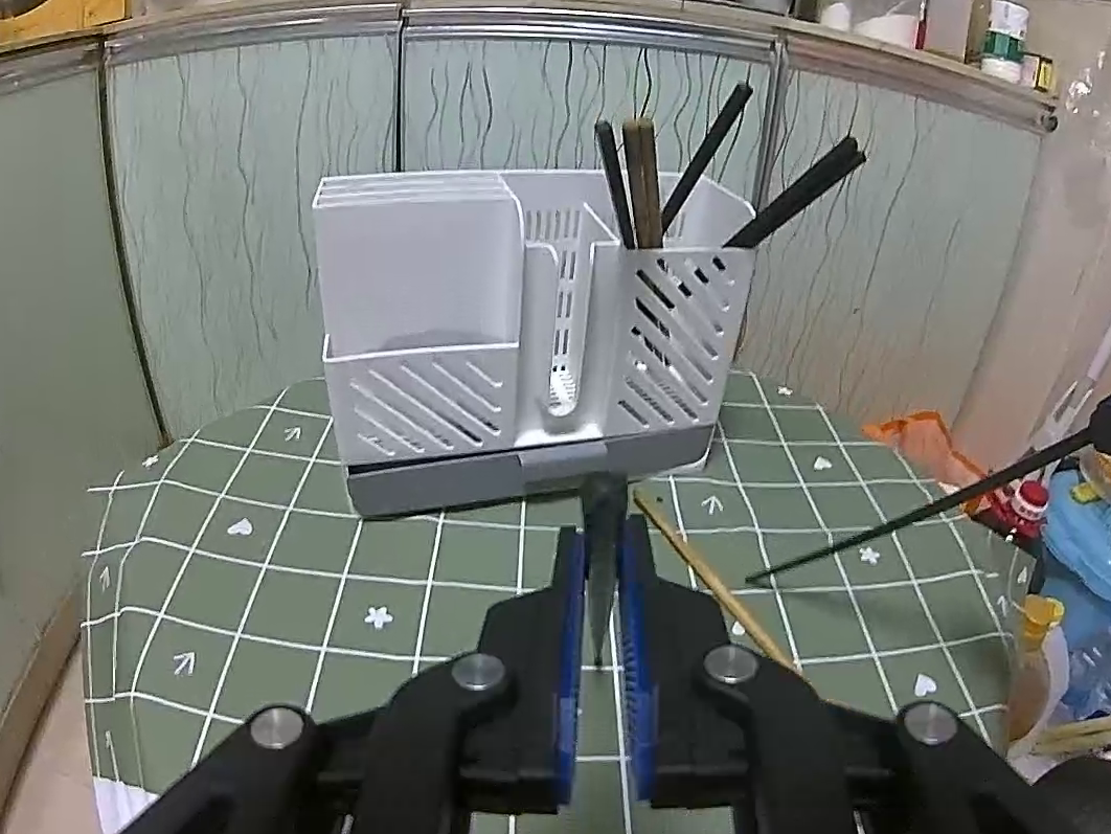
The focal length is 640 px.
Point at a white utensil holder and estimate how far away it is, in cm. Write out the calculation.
Position in the image: (620, 343)
Opposite edges: (327, 323), (747, 298)
Span in pixels = sqrt((747 - 327)^2 + (323 - 298)^2) = 421 px
Real span: about 23.7 cm
Depth = focal length * real span / span in pixels = 640 * 23.7 / 421 = 36.0 cm
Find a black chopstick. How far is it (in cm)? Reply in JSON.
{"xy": [841, 159], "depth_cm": 29.9}
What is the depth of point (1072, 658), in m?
0.640
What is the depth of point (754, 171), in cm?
75.3
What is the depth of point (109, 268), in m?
0.732
